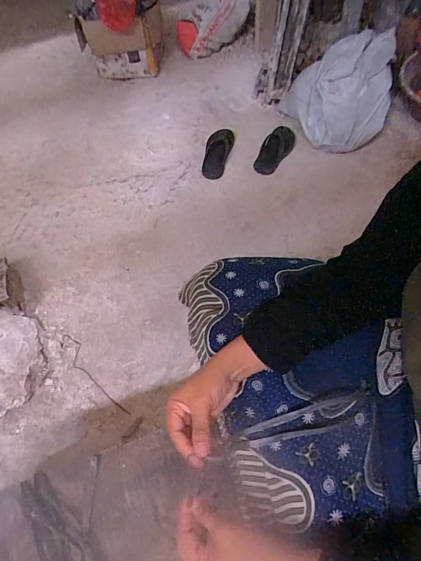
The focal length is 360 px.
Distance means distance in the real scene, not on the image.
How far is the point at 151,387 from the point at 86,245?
2.071 ft

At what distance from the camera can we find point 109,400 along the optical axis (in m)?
1.18

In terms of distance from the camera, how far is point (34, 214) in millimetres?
1573

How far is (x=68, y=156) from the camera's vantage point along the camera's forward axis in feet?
5.62

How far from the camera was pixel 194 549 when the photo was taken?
366mm

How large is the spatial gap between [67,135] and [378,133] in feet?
4.71

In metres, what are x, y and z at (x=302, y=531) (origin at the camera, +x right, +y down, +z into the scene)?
(0.099, 0.270, 0.387)

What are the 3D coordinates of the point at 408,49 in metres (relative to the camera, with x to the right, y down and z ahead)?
(0.755, -0.881, 1.369)

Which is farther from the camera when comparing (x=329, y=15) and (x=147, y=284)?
(x=329, y=15)

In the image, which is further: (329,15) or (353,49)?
(329,15)

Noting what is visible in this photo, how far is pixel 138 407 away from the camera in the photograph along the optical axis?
1.16m

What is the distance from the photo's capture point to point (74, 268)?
4.590 ft

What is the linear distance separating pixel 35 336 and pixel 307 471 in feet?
3.64

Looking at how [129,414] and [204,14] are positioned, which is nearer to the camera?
[129,414]

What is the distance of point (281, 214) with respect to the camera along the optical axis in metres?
1.40

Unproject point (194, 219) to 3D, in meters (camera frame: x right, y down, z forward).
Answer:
(-0.065, -0.247, 1.449)

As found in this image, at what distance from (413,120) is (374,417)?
1.38 metres

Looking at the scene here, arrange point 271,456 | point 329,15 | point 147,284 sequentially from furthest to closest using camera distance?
point 329,15, point 147,284, point 271,456

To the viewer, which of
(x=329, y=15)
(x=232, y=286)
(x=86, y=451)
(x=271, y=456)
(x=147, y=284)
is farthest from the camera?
(x=329, y=15)

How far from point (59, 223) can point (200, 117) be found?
0.80 metres

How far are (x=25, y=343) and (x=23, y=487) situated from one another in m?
0.76

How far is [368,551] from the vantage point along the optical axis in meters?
0.37

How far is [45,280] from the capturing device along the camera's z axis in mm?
1394
